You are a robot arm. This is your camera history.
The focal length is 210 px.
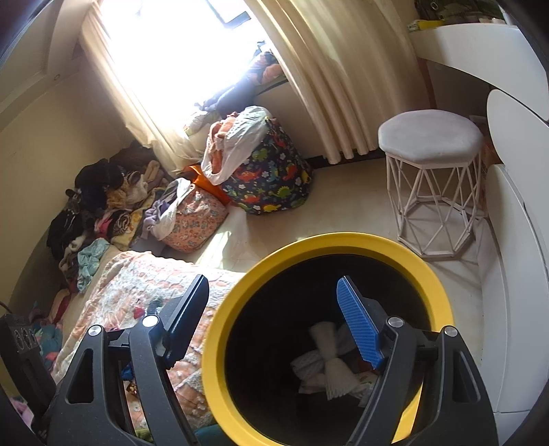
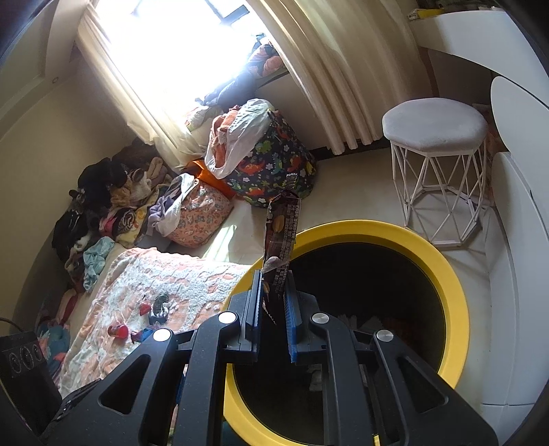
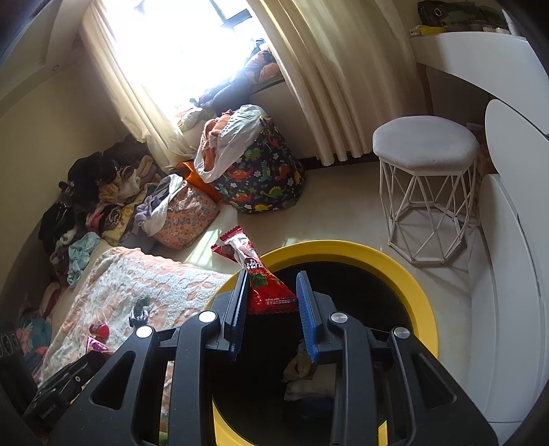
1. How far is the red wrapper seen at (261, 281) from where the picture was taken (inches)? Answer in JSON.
{"result_in": 4.6}
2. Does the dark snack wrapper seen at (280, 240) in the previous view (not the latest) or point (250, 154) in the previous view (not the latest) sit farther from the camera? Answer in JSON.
{"result": "point (250, 154) in the previous view (not the latest)"}
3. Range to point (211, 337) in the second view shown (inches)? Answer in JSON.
{"result_in": 2.7}
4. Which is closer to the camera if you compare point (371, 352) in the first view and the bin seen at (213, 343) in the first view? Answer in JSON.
{"result": "point (371, 352) in the first view"}
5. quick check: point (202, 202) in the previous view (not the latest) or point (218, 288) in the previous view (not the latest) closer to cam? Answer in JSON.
{"result": "point (218, 288) in the previous view (not the latest)"}
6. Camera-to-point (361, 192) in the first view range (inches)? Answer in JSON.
{"result_in": 41.3}
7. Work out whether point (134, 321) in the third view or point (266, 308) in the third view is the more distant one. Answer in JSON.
{"result": "point (134, 321) in the third view"}
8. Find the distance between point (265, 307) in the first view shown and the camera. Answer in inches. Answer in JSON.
{"result_in": 10.9}
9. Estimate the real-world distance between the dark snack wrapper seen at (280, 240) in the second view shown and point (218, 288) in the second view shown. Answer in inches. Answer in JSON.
{"result_in": 10.2}
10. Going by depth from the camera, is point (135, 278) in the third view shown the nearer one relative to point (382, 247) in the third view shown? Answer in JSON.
{"result": true}
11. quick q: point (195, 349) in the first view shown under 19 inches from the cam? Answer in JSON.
{"result": true}
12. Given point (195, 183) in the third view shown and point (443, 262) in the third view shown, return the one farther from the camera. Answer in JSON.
{"result": "point (195, 183) in the third view shown"}
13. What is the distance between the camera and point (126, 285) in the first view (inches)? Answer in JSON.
{"result_in": 18.9}
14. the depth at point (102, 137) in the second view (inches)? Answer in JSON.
{"result_in": 69.4}
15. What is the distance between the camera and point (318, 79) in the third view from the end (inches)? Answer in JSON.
{"result_in": 32.4}
